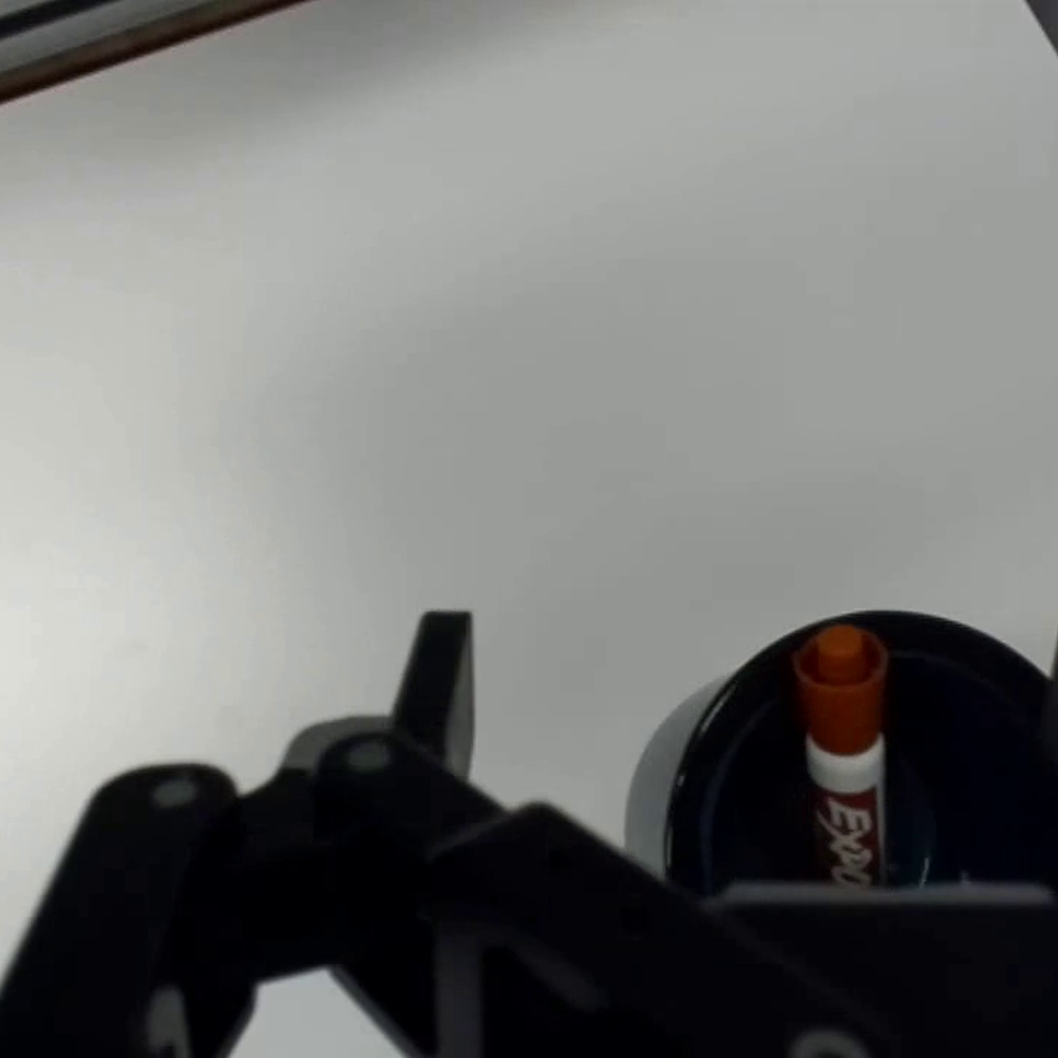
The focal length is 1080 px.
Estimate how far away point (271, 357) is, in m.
0.333
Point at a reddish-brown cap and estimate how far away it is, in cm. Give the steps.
Location: (838, 663)
Edges: (839, 625), (839, 753)
Size in pixels = 753 - 625 = 128 px
Actual size: about 2.7 cm
Distance from the camera = focal length * actual size / size in pixels = 1080 * 2.7 / 128 = 22.8 cm
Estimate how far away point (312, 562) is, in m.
0.322
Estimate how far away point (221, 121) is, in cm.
34.8
